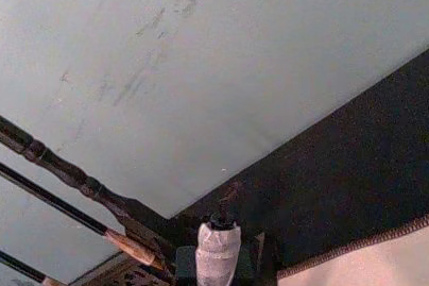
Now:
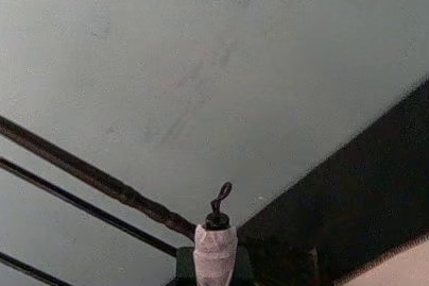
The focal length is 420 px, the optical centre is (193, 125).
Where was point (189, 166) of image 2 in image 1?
[148, 127]
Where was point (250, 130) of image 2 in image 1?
[214, 94]
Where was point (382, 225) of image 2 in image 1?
[340, 217]
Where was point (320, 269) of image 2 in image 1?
[264, 257]
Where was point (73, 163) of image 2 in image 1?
out of view
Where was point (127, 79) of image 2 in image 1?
[80, 21]
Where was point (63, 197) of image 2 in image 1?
out of view
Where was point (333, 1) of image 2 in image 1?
out of view
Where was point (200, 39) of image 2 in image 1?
out of view
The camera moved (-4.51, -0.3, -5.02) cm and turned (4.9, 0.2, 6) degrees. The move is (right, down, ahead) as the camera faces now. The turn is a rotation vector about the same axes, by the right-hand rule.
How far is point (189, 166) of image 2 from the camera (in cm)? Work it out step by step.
Same point in image 1: (148, 127)
Lens distortion: small
Without the rotation = (148, 127) rotated by (-4.9, -0.2, -6) degrees = (149, 168)
Disparity in x = 149 - 189 = -40 px
Pixels from centre = 149 - 193 = -44 px
Depth = (focal length * move right - pixels from centre * move ahead) / disparity = (420 * (-4.51) - (-44) * (-5.02)) / (-40) = (-1894.2 - 220.88) / (-40) = -2115.08 / (-40) = 52.9 cm
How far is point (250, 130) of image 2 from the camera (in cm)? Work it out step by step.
Same point in image 1: (214, 94)
Lens distortion: small
Without the rotation = (214, 94) rotated by (-4.9, -0.2, -6) degrees = (211, 128)
Disparity in x = 211 - 250 = -39 px
Pixels from centre = 211 - 193 = 18 px
Depth = (focal length * move right - pixels from centre * move ahead) / disparity = (420 * (-4.51) - 18 * (-5.02)) / (-39) = (-1894.2 - (-90.36)) / (-39) = -1803.84 / (-39) = 46.3 cm
